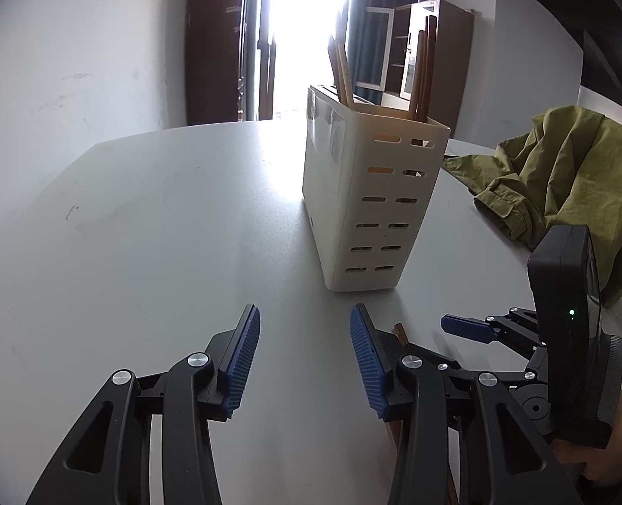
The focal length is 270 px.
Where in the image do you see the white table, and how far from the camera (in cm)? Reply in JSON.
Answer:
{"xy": [128, 230], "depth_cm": 29.8}

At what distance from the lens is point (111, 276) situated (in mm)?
236

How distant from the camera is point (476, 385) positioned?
0.063 metres

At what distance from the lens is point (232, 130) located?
0.656 m

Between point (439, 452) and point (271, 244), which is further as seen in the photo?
point (271, 244)

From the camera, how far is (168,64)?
1.231 metres

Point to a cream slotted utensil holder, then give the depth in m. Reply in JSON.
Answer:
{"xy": [369, 205], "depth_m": 0.190}

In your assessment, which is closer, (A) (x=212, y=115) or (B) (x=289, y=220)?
(B) (x=289, y=220)

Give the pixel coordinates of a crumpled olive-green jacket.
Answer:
(558, 179)

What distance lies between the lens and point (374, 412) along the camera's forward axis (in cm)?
16.5

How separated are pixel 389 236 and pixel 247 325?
148 millimetres

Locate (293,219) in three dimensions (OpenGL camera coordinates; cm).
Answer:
(-2.3, 4.4, -34.6)

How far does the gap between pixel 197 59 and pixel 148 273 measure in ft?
7.011

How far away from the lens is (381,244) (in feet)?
0.713

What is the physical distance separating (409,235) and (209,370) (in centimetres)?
19.1

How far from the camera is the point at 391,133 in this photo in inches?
6.08

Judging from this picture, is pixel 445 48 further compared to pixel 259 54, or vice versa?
pixel 259 54

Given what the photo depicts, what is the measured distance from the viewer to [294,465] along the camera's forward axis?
0.436ft

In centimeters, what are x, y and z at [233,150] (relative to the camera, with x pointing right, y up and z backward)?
(-17.0, 22.6, -53.6)

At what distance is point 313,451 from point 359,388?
0.061 metres
